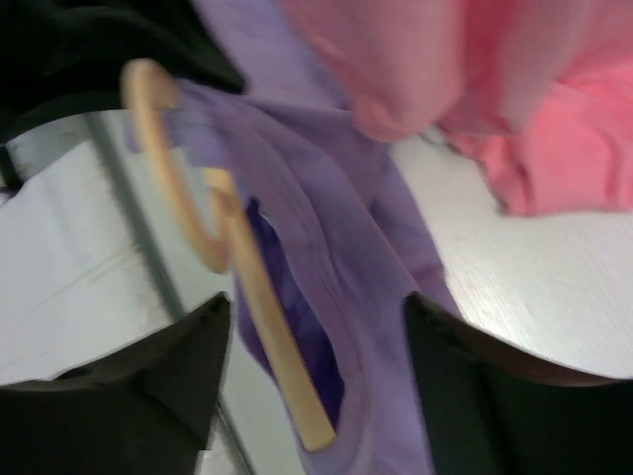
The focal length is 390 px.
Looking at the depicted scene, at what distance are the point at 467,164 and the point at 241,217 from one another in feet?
0.707

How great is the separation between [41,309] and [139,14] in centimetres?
38.1

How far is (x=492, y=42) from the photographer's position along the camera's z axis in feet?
0.480

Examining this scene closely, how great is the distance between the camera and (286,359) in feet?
0.580

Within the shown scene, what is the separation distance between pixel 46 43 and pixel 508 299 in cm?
31.6

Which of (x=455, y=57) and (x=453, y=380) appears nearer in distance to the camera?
(x=453, y=380)

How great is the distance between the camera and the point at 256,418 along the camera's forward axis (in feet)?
1.139

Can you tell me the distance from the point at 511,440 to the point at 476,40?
0.142 meters

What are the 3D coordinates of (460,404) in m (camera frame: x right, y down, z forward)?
(0.032, 0.037, 0.088)

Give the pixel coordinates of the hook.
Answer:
[163,158]

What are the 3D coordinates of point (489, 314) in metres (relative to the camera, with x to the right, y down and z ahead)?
(0.132, 0.058, 0.306)

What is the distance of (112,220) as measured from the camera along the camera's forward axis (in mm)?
388

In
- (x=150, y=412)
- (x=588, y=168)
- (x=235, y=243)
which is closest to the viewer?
(x=150, y=412)

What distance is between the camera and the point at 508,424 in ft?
0.215

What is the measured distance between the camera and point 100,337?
38.4cm

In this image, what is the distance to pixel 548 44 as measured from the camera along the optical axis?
0.139 m

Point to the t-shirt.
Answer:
(366,297)

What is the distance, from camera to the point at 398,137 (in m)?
0.201

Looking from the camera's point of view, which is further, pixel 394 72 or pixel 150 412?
pixel 394 72
